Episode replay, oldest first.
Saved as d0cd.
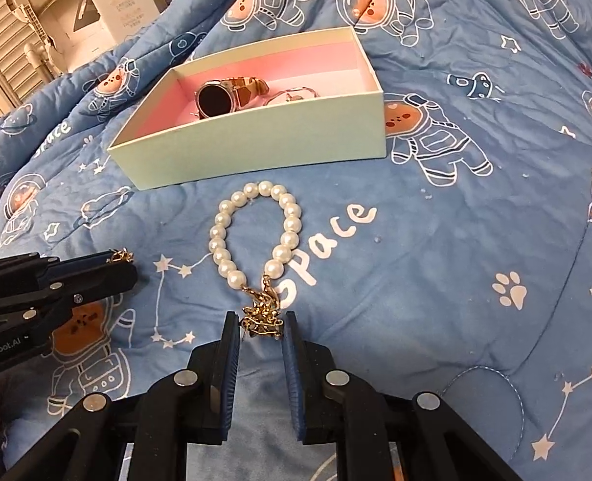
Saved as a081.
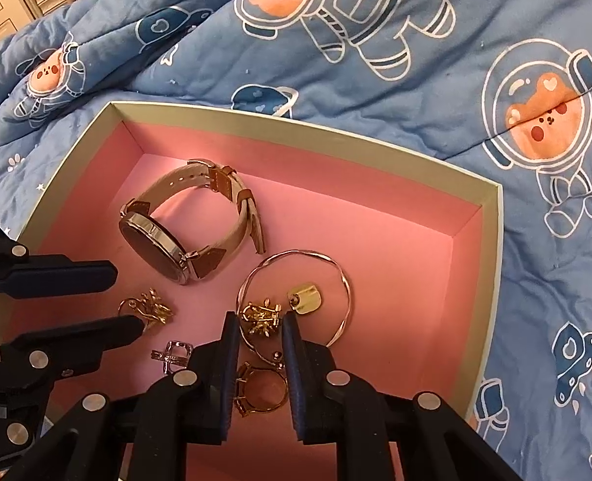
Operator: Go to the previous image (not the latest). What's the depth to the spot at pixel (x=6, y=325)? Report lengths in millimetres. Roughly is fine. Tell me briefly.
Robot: The spot at pixel (x=6, y=325) sits 75 mm from the camera.
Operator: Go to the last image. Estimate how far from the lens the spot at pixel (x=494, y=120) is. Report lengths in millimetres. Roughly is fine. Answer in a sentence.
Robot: Seen from the camera, the spot at pixel (x=494, y=120) lies at a depth of 116 mm.
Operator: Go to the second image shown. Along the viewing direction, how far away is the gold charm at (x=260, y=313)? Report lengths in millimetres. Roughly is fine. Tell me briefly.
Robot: The depth of the gold charm at (x=260, y=313) is 130 mm.
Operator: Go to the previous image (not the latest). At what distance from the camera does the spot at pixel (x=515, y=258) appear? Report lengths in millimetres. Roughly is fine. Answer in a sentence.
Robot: Measured from the camera, the spot at pixel (x=515, y=258) is 127 mm away.
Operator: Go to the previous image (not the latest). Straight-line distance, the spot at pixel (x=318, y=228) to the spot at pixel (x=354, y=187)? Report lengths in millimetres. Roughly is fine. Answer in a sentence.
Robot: Measured point to point, the spot at pixel (x=318, y=228) and the spot at pixel (x=354, y=187) are 36 mm apart.
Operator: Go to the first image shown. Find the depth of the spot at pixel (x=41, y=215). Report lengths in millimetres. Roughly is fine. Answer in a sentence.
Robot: From where the picture was taken, the spot at pixel (x=41, y=215) is about 227 mm away.
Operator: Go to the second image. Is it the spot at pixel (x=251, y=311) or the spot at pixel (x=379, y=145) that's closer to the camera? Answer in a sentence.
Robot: The spot at pixel (x=251, y=311) and the spot at pixel (x=379, y=145) differ in depth, and the closer of them is the spot at pixel (x=379, y=145).
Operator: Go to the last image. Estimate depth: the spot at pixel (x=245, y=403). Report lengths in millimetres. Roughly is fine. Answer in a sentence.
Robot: The range from the camera to the spot at pixel (x=245, y=403) is 113 mm.
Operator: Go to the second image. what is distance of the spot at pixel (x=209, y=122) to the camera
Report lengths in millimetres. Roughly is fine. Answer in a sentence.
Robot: In camera coordinates, the spot at pixel (x=209, y=122) has a depth of 127 mm.
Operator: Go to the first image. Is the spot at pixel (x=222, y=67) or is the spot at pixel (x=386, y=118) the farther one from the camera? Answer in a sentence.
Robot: Given the spot at pixel (x=222, y=67) and the spot at pixel (x=386, y=118), the farther one from the lens is the spot at pixel (x=222, y=67).
